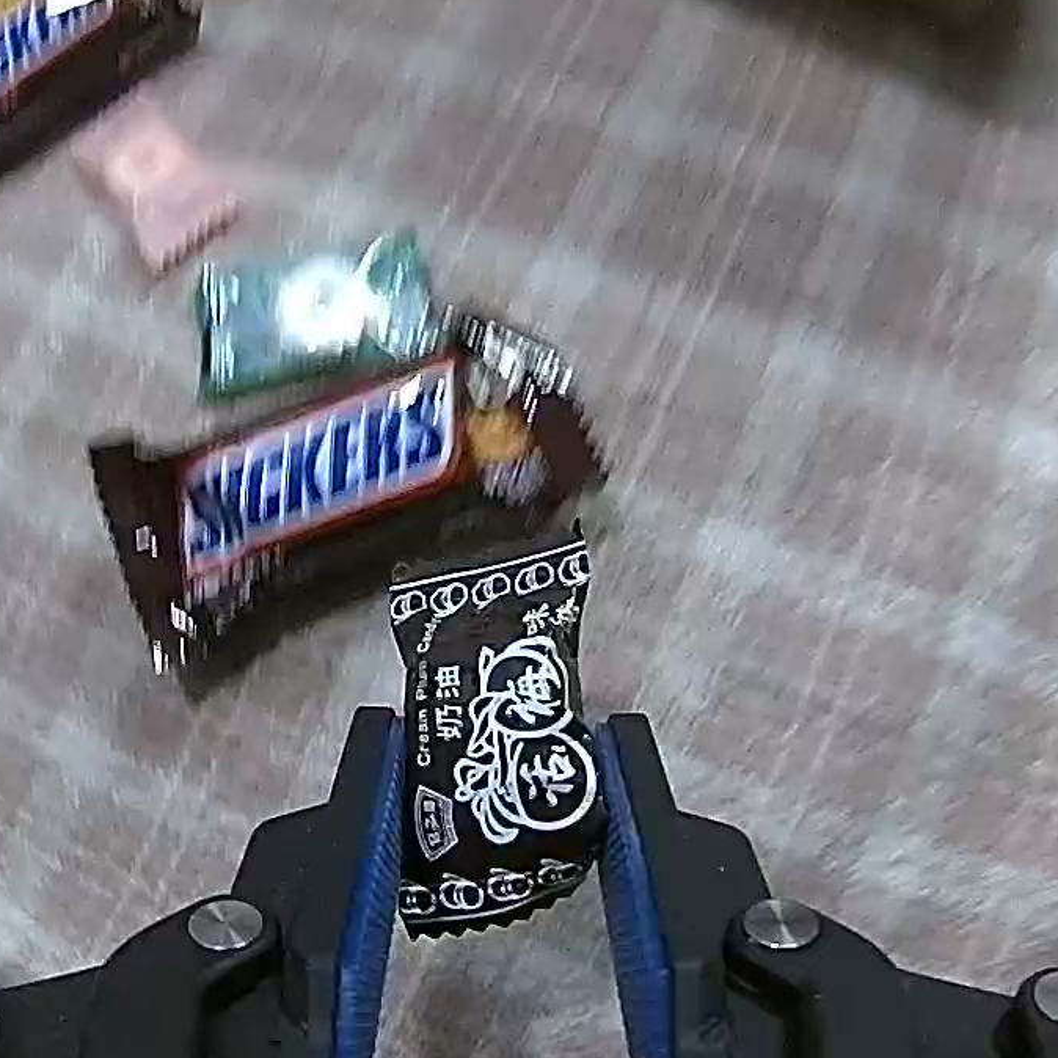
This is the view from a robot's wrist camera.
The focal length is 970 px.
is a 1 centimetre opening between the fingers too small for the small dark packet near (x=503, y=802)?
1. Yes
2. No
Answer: 1
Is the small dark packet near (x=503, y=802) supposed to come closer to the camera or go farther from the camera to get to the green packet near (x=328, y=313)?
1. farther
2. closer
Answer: 1
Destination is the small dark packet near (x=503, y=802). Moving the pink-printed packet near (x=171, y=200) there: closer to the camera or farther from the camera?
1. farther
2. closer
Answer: 2
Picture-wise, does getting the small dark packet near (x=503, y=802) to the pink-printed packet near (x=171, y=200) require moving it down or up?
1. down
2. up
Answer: 2
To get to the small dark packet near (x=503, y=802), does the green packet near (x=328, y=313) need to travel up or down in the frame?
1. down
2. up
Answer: 1
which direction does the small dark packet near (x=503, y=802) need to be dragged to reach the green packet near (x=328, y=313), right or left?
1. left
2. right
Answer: 1
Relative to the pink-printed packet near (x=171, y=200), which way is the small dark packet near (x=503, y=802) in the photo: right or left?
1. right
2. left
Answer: 1
